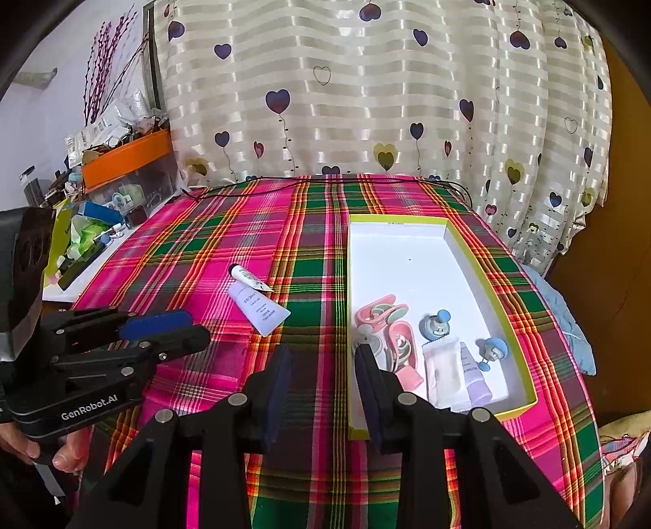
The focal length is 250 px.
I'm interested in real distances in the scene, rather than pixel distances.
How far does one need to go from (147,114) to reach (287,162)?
1.493 ft

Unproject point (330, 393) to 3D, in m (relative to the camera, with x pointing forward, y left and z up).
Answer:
(0.191, -0.006, -0.087)

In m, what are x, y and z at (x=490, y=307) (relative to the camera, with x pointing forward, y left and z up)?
(0.217, -0.173, -0.022)

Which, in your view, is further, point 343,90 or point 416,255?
point 343,90

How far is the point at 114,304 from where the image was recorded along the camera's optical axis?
0.935 ft

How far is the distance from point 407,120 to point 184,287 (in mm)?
603

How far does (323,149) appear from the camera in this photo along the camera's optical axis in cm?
56.6

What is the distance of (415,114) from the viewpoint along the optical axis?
482 millimetres

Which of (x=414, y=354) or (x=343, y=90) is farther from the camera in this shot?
(x=343, y=90)

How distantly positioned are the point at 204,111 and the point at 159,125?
0.462 feet

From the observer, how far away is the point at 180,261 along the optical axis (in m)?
0.347

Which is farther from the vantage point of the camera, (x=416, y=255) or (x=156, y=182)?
(x=156, y=182)

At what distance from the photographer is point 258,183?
58.7 cm

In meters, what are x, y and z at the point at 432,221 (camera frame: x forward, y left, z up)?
(0.333, -0.160, 0.094)

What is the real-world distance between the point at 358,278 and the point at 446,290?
0.348ft

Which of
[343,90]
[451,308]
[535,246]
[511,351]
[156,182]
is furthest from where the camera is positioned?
[535,246]

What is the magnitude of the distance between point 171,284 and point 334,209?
300mm

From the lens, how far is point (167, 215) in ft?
1.682

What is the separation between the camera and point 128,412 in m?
0.167

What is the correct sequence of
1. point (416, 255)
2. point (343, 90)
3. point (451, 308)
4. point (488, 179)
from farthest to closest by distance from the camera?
1. point (488, 179)
2. point (343, 90)
3. point (416, 255)
4. point (451, 308)

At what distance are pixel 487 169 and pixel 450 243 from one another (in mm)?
409

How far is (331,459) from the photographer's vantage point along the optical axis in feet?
0.490

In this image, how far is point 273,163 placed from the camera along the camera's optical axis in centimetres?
60.7
